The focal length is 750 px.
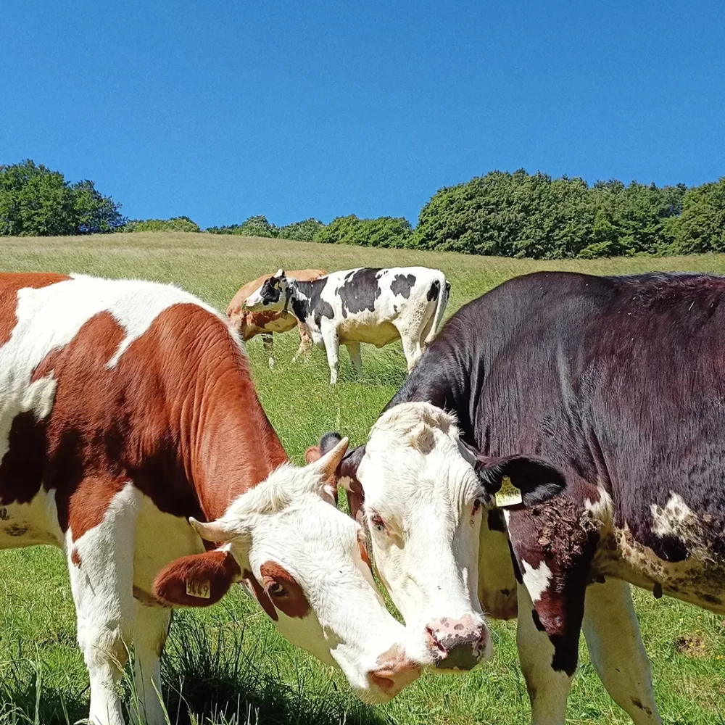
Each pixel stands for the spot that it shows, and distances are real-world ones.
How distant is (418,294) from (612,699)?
35.2ft

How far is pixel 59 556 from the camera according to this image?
6480 mm

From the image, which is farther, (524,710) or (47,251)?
(47,251)

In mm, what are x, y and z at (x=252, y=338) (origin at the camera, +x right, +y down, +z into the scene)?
(-2966, -636, 20125)

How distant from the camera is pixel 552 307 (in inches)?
149

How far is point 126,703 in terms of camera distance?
369 cm

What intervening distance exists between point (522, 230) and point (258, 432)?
2683 inches

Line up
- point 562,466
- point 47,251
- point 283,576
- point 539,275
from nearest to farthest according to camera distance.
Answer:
point 283,576 → point 562,466 → point 539,275 → point 47,251

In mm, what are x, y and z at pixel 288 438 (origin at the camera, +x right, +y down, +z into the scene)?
(-842, 867, 8523)

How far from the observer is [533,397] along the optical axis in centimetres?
358

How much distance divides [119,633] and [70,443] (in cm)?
90

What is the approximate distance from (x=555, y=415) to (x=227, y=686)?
2.26 meters

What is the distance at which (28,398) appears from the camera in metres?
3.61

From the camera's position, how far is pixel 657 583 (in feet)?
10.8

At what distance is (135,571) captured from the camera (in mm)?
3641

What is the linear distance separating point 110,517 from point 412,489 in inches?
54.9

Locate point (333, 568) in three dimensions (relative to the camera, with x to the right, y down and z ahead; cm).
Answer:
(-11, 78, 281)

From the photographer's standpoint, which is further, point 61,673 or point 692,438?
point 61,673

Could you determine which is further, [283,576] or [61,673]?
[61,673]

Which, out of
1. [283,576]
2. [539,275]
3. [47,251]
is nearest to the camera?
[283,576]

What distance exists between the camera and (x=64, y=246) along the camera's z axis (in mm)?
42625

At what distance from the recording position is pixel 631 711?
12.5ft

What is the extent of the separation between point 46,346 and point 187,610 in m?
2.20
